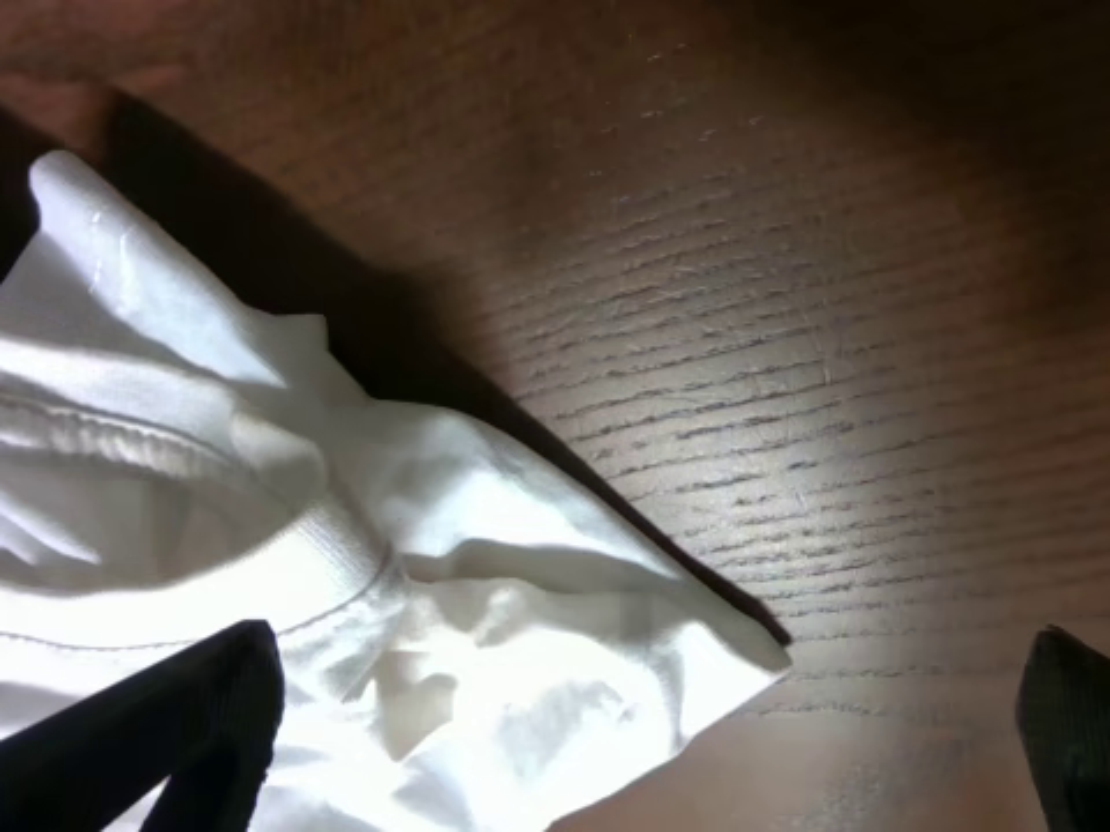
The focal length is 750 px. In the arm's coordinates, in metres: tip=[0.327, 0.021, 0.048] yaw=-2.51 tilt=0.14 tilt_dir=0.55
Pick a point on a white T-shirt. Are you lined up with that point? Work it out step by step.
White T-shirt: pixel (176, 486)
Going straight down, the gripper lands at: (694, 463)
Error right in the picture ≈ -0.098 m
Error up in the picture ≈ -0.002 m
Picture right, in the arm's axes = (cos(yaw), sin(yaw)) = (cos(-2.51), sin(-2.51)) = (-0.807, -0.590)
Picture up, in the arm's axes = (-sin(yaw), cos(yaw)) = (0.590, -0.807)
Move = error right × picture right + error up × picture up = -0.098 × (-0.807, -0.590) + (-0.002) × (0.590, -0.807) = (0.078, 0.059) m
Target = tip + move = (0.327, 0.021) + (0.078, 0.059) = (0.405, 0.080) m
Distance to move = √(0.078² + 0.059²) = 0.098 m
Lined up (within 0.02 m)? 0.098 ≥ 0.02, so no
